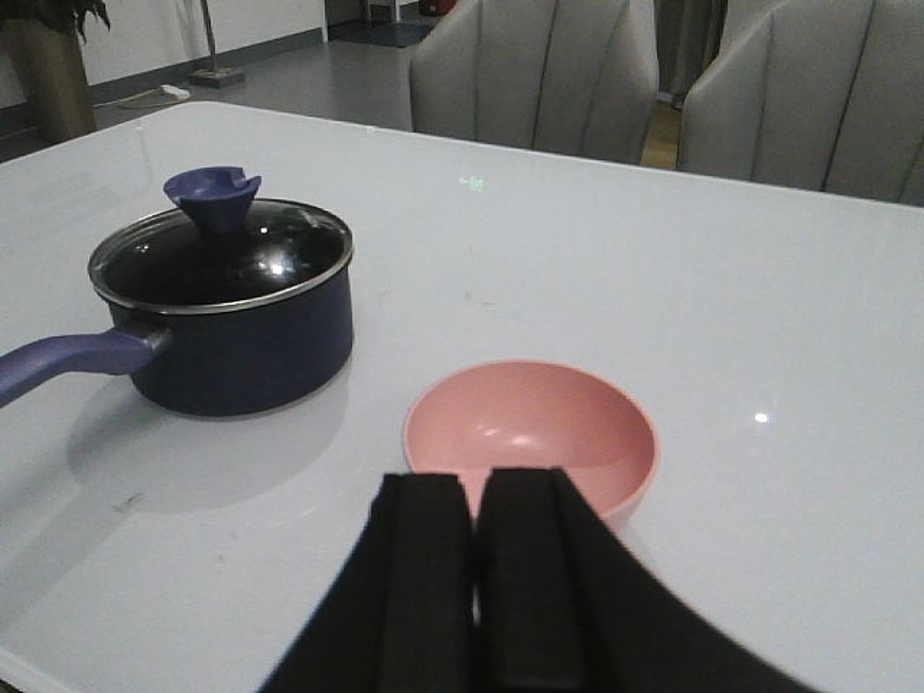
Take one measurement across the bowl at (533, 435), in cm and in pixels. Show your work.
Real size ≈ 13.3 cm
Edge pixels: (405, 427), (657, 453)
Size in the image = √((657 − 405)² + (453 − 427)²) = 253 px
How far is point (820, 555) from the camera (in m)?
0.38
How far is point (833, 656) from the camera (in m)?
0.33
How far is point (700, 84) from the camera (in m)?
1.16
